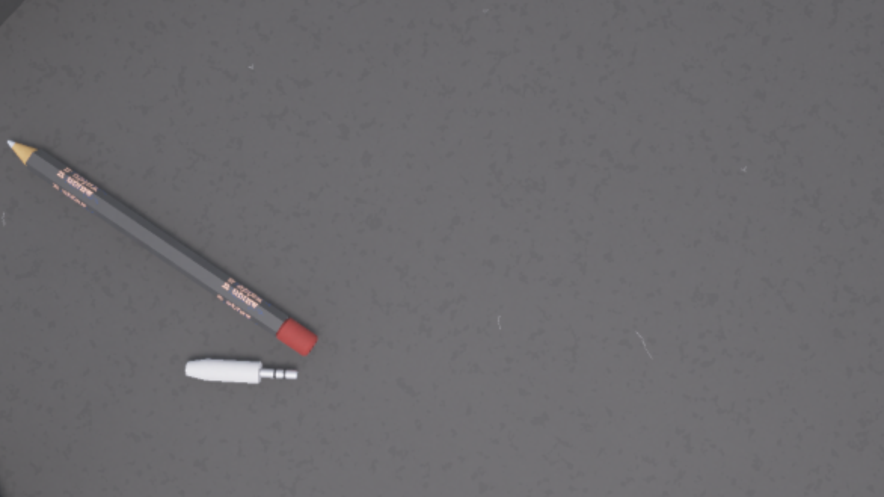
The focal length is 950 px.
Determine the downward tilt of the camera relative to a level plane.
roughly 87 deg

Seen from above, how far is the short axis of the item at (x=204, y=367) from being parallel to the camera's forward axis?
roughly 3 deg

